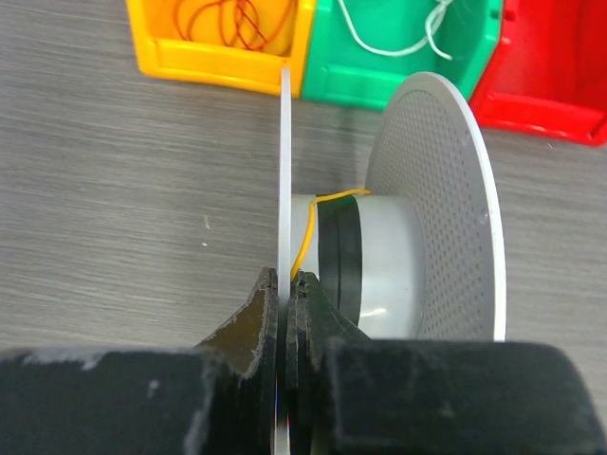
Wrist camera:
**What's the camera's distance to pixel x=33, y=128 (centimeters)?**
Approx. 31.8 centimeters

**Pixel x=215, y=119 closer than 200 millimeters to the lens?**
No

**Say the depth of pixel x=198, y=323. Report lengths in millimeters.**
Approx. 321 millimeters

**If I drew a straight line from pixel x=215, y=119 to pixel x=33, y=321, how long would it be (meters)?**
Approx. 0.212 meters

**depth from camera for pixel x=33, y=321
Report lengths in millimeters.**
Approx. 311 millimeters

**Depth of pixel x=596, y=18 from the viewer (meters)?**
Approx. 0.333 meters

